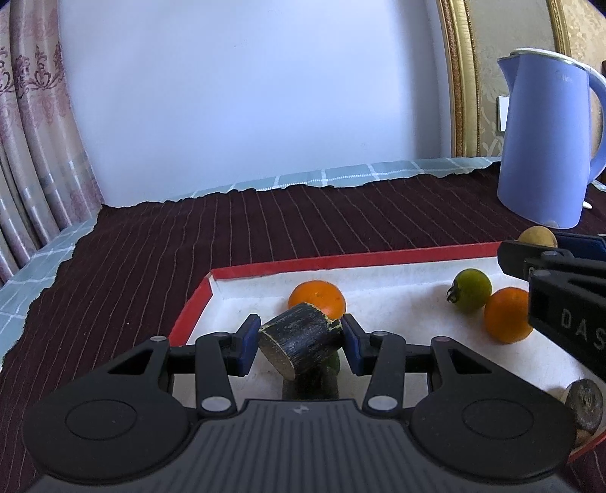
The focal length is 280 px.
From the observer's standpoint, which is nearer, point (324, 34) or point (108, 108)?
point (324, 34)

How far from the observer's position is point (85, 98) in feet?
2.263

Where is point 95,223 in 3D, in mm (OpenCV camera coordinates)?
(-506, -71, 565)

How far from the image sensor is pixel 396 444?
45mm

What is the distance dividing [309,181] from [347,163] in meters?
0.312

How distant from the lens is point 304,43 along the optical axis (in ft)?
1.916

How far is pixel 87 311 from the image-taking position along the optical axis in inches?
10.81

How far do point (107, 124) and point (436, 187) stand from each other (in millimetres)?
1019

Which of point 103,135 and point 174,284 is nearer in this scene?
point 174,284

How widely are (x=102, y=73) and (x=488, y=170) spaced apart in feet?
3.723

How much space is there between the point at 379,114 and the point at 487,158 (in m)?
0.305

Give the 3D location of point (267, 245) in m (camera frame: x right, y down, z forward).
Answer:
(-0.039, -0.008, 0.333)

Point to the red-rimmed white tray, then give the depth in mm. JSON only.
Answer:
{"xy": [340, 261], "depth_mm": 234}

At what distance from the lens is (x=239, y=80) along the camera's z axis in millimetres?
660

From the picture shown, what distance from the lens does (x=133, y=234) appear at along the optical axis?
43.7 centimetres

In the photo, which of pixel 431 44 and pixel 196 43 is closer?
pixel 431 44

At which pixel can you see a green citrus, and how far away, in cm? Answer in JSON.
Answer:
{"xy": [471, 289], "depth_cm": 18.2}

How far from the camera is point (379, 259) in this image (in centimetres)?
22.9

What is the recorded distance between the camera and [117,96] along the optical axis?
0.692 meters

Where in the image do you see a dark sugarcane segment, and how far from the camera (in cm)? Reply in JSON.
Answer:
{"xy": [298, 343], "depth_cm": 12.6}
